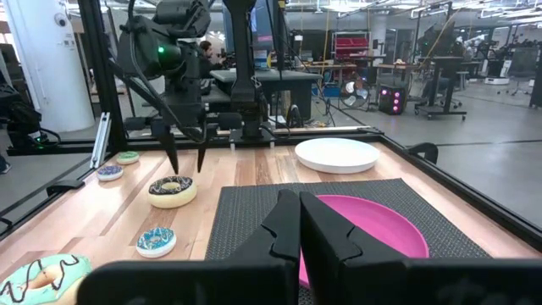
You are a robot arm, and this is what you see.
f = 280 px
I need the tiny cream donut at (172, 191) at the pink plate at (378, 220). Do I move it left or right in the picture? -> Right.
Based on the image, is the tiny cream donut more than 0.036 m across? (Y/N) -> Y.
